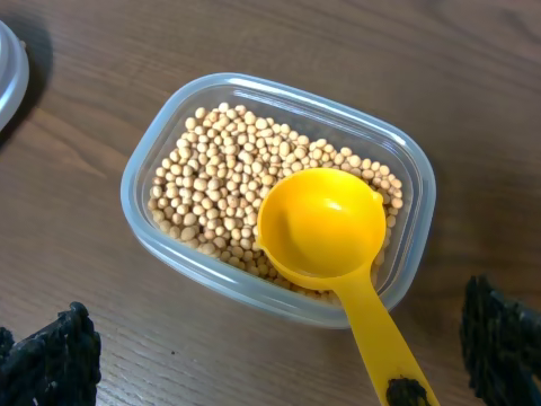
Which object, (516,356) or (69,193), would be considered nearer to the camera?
(516,356)

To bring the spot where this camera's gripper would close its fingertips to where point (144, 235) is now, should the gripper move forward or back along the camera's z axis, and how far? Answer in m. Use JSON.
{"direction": "forward", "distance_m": 0.089}

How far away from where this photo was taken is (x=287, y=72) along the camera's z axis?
1.025ft

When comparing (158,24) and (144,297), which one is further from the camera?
(158,24)

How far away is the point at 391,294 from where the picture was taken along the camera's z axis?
0.17m

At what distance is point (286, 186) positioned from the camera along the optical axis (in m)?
0.21

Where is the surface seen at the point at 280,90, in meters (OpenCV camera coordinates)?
(0.006, -0.066, 0.215)

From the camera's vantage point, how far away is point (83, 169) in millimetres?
277

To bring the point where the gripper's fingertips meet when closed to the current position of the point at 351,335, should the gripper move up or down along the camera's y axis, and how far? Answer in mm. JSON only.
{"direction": "down", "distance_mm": 51}

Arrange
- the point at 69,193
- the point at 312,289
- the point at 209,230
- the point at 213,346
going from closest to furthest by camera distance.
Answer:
the point at 312,289, the point at 209,230, the point at 213,346, the point at 69,193

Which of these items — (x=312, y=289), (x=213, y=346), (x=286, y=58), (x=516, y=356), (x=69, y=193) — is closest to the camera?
(x=516, y=356)

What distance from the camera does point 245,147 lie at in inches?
9.01

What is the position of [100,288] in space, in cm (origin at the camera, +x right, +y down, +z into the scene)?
(-11.5, 5.7, 24.5)

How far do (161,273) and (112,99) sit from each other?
0.15 m

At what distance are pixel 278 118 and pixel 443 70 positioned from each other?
0.18 m

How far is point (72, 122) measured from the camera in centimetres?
29.3

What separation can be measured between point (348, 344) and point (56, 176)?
24.3 centimetres

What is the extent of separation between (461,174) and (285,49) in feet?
0.59

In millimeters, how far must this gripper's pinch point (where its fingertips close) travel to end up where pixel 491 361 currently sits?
53

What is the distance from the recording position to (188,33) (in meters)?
0.33

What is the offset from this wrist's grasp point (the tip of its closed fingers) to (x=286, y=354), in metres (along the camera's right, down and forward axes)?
(0.012, 0.061, 0.136)

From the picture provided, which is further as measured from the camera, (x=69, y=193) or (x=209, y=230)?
(x=69, y=193)

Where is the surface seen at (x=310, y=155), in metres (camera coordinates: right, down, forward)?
(0.025, -0.030, 0.232)

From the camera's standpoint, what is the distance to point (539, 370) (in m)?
0.07

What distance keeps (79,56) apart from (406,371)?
34.3 cm

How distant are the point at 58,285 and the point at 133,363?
76mm

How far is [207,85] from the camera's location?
217 mm
